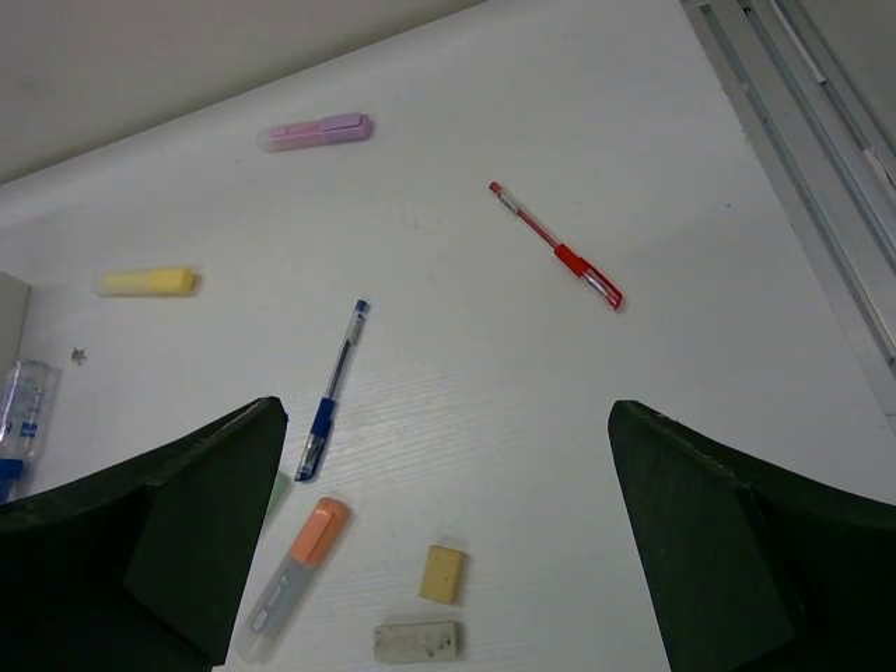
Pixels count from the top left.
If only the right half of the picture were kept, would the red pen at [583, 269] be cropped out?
no
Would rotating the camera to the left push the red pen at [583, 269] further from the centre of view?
yes
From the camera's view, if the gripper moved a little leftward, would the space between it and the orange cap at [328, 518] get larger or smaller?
smaller
